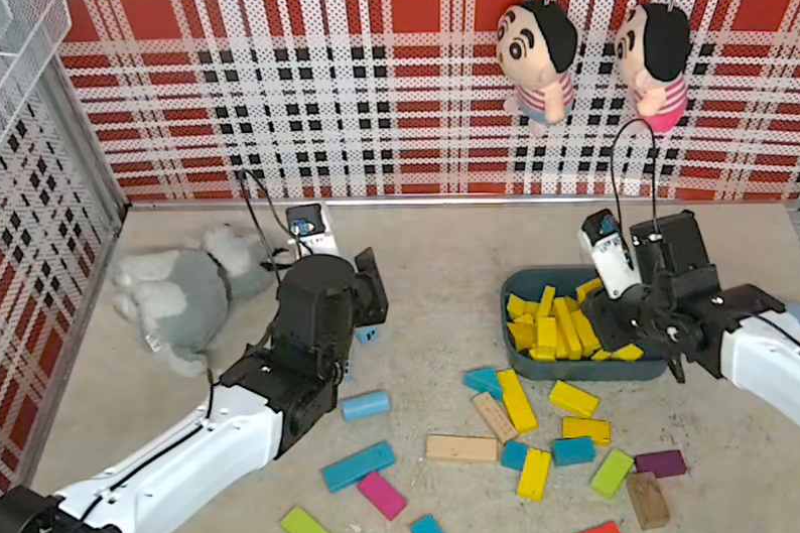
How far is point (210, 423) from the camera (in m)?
0.56
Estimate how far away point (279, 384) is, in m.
0.63
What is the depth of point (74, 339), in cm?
112.4
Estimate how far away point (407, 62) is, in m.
1.08
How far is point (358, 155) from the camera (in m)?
1.23
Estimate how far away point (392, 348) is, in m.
1.06
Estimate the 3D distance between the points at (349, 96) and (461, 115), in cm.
18.0
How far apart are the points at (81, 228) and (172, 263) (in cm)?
26.2
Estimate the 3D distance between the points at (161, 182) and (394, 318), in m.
0.49
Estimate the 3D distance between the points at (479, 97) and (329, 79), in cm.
22.9
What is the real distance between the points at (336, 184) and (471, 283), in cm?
31.6
